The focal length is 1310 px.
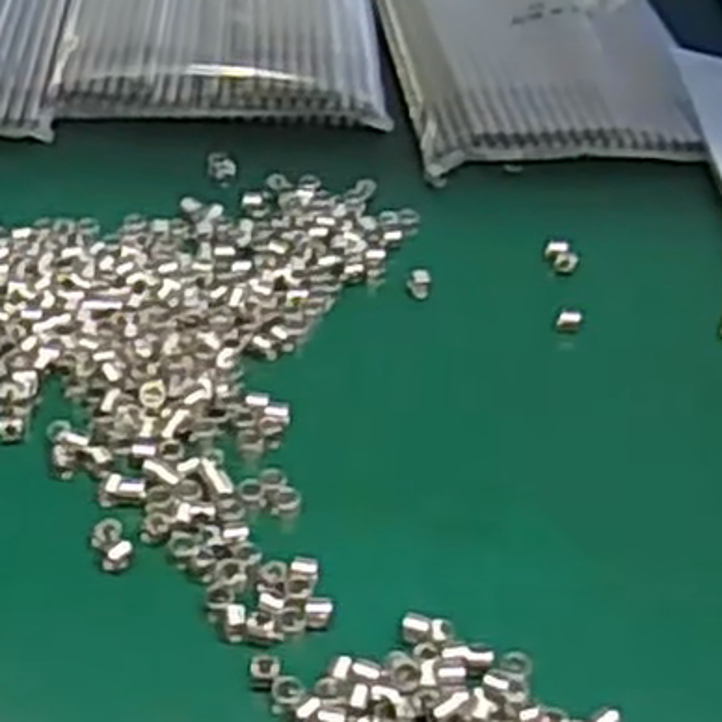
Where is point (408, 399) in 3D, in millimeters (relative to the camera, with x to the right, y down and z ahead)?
(21, 16, 570)

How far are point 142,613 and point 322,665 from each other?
0.07 metres

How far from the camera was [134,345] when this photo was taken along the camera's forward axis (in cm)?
56.0

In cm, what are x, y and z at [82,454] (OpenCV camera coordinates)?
(-10.8, 3.6, 51.7)

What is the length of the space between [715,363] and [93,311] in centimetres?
28.1

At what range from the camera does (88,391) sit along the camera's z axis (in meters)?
0.54

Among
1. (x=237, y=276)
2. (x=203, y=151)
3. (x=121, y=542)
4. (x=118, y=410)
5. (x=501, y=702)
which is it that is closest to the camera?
(x=501, y=702)

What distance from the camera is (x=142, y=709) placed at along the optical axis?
438 mm

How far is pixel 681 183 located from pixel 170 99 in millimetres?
287

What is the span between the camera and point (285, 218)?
653 millimetres

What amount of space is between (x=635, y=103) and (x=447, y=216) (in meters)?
0.16

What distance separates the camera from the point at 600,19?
82.3cm

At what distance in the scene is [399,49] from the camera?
2.547ft

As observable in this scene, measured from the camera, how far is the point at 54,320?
1.891 ft

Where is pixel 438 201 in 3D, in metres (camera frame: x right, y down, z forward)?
(0.041, -0.084, 0.684)

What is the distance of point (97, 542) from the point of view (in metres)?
0.48

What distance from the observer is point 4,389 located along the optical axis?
54.4 cm

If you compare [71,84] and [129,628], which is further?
[71,84]

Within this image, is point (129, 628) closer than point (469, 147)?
Yes

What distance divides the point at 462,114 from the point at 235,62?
138mm

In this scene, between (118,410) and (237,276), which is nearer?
(118,410)

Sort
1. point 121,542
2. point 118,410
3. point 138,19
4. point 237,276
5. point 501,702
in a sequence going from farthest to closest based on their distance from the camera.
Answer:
point 138,19, point 237,276, point 118,410, point 121,542, point 501,702

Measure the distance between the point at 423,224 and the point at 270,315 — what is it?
0.371ft
